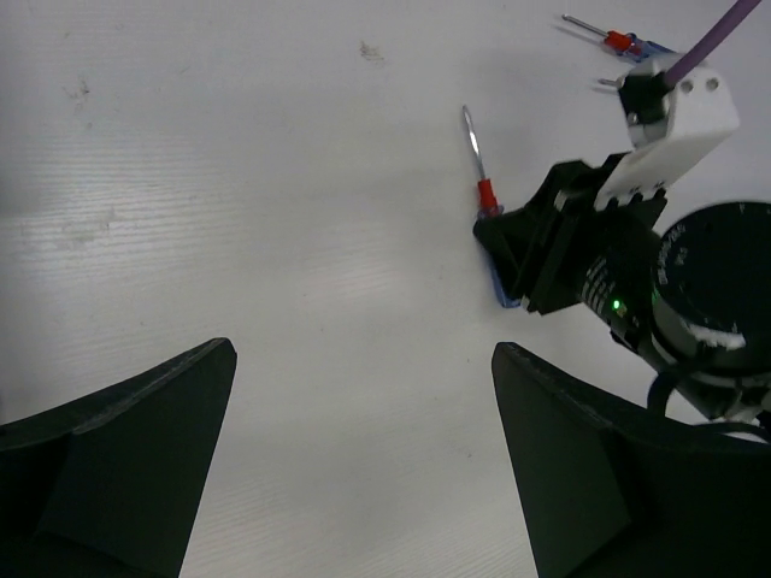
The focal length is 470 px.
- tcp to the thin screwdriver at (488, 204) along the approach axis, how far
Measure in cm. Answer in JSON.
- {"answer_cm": 20.7}
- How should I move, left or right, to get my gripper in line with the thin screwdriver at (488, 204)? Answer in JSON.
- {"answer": "right"}
